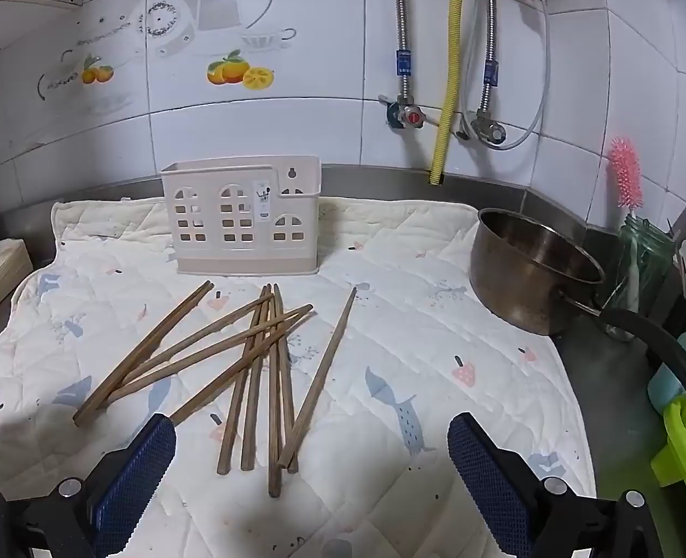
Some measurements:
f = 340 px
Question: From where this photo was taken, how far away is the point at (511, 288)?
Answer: 34.6 cm

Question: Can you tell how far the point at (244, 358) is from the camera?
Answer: 28.0 cm

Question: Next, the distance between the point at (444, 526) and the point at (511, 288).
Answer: 26.2 cm

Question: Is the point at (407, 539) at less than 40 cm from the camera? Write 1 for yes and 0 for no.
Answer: 1

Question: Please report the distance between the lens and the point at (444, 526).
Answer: 16.7 cm

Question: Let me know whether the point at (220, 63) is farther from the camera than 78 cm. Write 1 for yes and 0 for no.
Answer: 0

